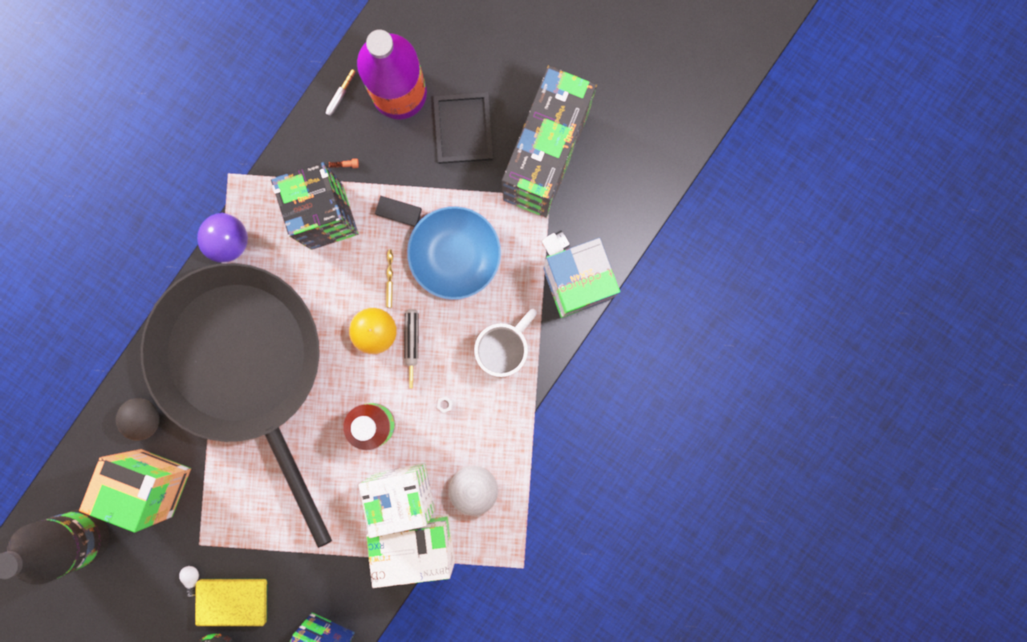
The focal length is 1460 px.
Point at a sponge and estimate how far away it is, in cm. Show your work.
Pixel: (231, 602)
Edge pixels: (196, 602), (266, 602)
Size in the image = 266 - 196 = 70 px
True size ≈ 9.5 cm
Distance = focal length × true size / size in the image = 1460 × 9.5 / 70 = 198.1 cm
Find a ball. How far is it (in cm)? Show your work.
Pixel: (473, 490)
Edge pixels: (456, 473), (490, 508)
Size in the image = √((490 - 456)² + (508 - 473)²) = 49 px
True size ≈ 6.5 cm
Distance = focal length × true size / size in the image = 1460 × 6.5 / 49 = 193.7 cm
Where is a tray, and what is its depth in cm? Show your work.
Pixel: (463, 127)
Edge pixels: (460, 94), (465, 161)
Size in the image = √((465 - 460)² + (161 - 94)²) = 67 px
True size ≈ 9.3 cm
Distance = focal length × true size / size in the image = 1460 × 9.3 / 67 = 202.7 cm
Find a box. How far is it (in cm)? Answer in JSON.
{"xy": [314, 206], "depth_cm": 180.2}
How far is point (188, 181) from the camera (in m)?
2.653
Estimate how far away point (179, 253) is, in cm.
264.8
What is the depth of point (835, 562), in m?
2.628
